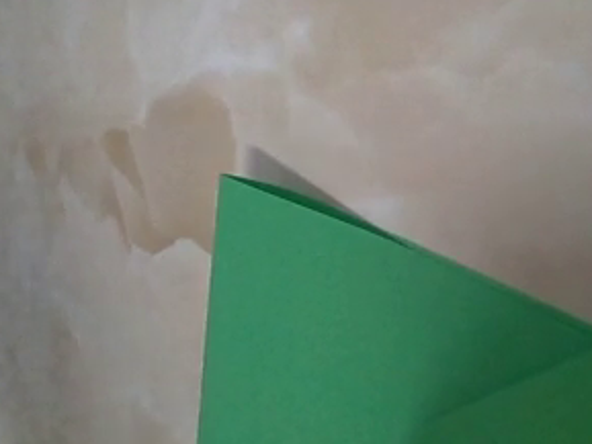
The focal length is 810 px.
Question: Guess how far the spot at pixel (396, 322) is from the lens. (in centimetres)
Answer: 9.2 cm.

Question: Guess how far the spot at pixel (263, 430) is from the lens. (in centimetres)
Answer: 11.3 cm.

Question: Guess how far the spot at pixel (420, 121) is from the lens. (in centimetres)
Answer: 8.9 cm.

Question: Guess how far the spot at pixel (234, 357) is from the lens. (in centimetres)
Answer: 11.6 cm.

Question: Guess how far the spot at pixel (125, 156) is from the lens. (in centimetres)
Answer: 14.3 cm.

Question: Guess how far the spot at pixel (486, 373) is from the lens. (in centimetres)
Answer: 8.3 cm.

